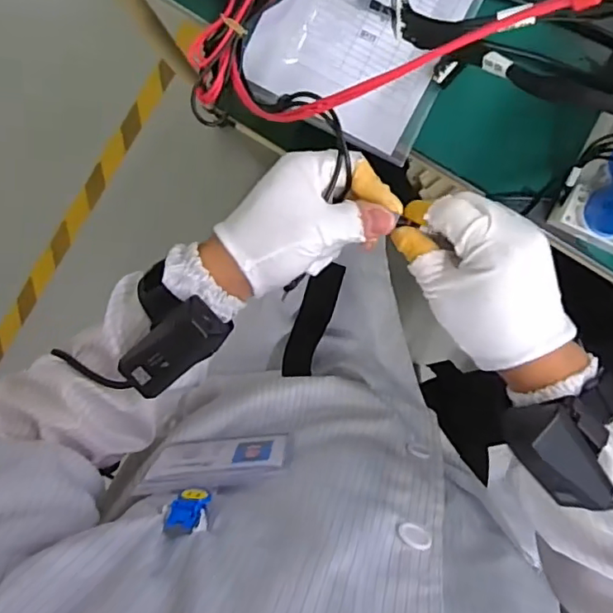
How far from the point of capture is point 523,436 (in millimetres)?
298

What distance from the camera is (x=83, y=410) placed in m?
0.36

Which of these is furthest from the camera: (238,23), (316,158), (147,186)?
(147,186)

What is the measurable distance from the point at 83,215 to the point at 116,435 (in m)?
0.98

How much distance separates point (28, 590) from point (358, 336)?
0.40 metres

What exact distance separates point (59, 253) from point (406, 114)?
39.64 inches

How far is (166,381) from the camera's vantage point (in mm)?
350

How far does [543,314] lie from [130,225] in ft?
3.56

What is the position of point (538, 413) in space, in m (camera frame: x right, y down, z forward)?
(0.128, 0.059, 0.306)

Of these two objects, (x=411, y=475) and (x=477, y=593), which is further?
(x=411, y=475)

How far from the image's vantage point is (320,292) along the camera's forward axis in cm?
54.0

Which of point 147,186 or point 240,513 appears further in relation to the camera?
point 147,186

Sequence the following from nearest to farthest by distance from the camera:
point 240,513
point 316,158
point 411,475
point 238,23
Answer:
1. point 240,513
2. point 316,158
3. point 411,475
4. point 238,23

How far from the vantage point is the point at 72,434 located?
363 mm

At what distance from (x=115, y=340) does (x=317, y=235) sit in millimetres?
151

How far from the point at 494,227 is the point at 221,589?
0.24 meters

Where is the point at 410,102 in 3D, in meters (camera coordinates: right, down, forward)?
(0.087, -0.171, 0.464)

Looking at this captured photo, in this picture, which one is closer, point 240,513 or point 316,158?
point 240,513

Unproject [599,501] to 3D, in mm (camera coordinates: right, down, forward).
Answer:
(166, 110, 313)

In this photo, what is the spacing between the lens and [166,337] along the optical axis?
1.085ft

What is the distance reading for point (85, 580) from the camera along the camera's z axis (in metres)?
0.24

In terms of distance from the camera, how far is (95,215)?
1248 mm

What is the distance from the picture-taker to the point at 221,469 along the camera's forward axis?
36.0cm
